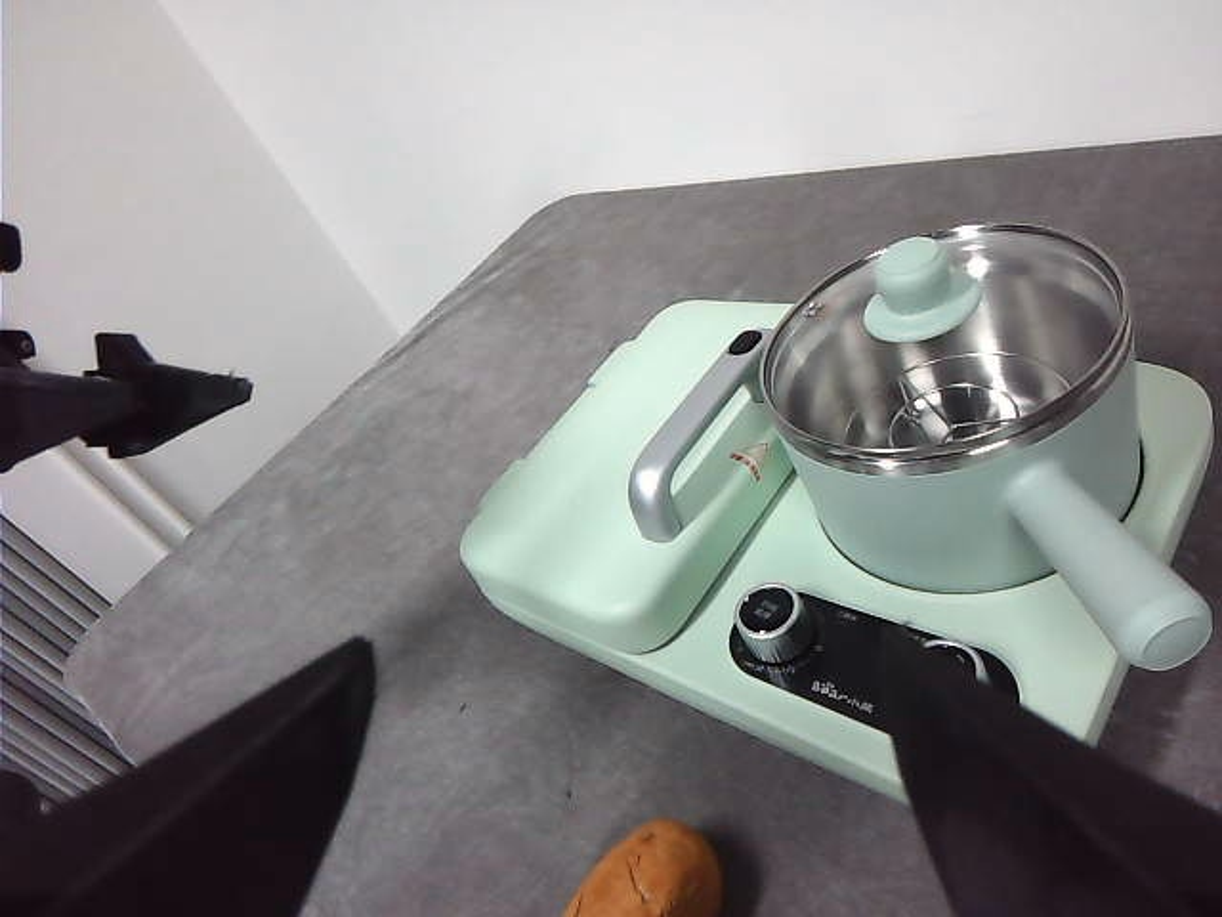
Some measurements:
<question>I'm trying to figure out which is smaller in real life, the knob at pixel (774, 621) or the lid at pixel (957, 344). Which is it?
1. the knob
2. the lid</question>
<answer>1</answer>
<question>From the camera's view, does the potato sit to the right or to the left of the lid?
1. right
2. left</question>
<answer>2</answer>
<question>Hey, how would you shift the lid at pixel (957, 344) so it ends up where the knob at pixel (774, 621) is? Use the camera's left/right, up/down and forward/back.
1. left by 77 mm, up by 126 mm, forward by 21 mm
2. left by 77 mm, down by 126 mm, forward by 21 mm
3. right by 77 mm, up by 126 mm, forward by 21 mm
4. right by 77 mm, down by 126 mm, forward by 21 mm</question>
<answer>2</answer>
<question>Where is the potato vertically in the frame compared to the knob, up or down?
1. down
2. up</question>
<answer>1</answer>
